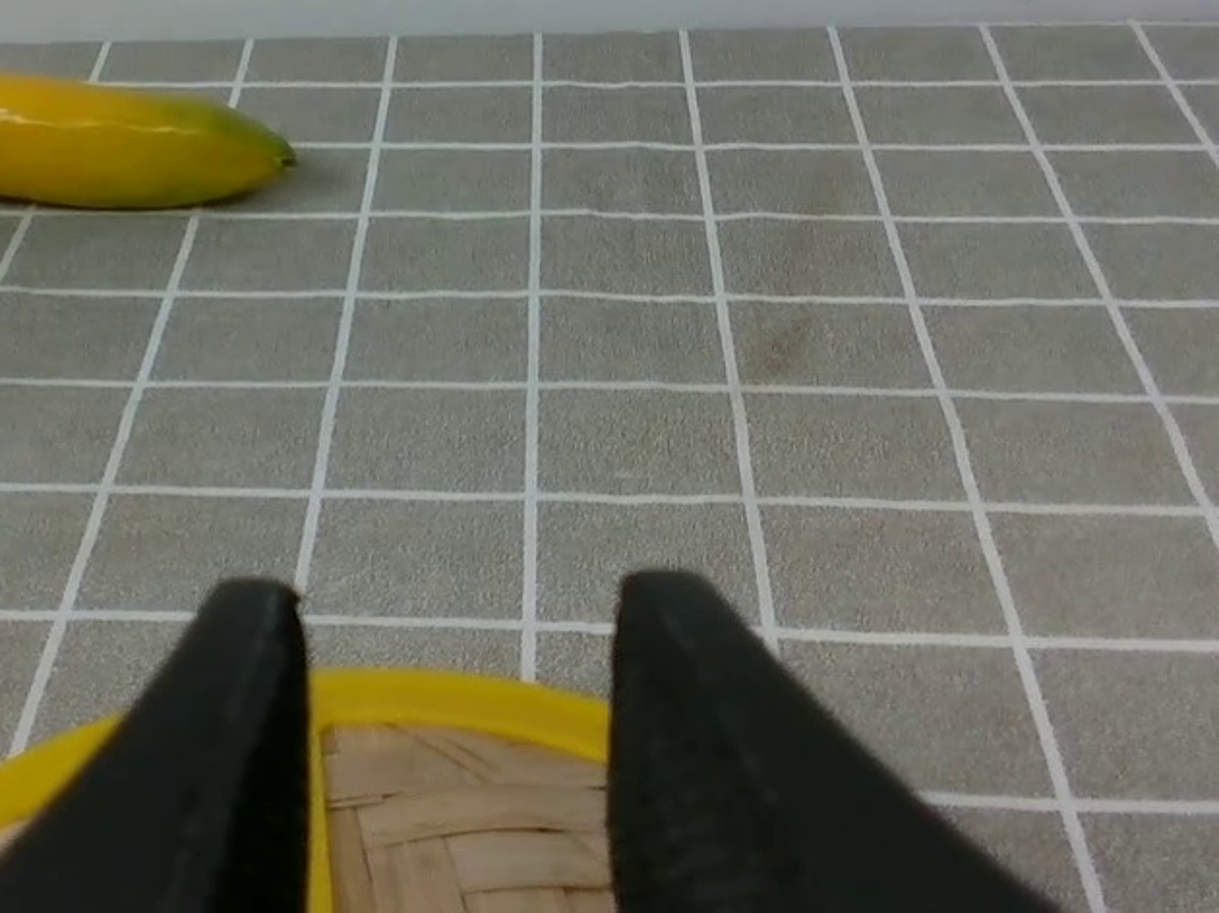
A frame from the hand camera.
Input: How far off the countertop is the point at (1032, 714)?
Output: about 0.0 cm
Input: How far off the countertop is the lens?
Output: about 25.4 cm
